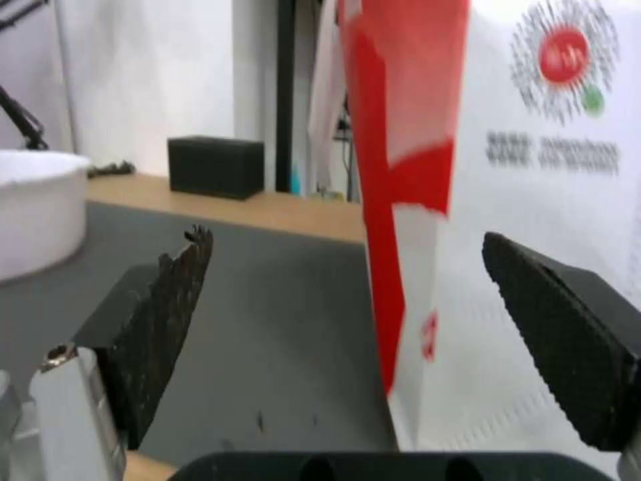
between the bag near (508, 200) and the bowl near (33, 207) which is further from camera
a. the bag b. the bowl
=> b
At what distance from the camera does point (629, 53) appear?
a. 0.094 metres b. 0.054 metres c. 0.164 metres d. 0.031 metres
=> c
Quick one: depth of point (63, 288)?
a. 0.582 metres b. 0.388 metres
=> b
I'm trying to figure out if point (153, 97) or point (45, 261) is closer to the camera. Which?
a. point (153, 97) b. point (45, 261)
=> b
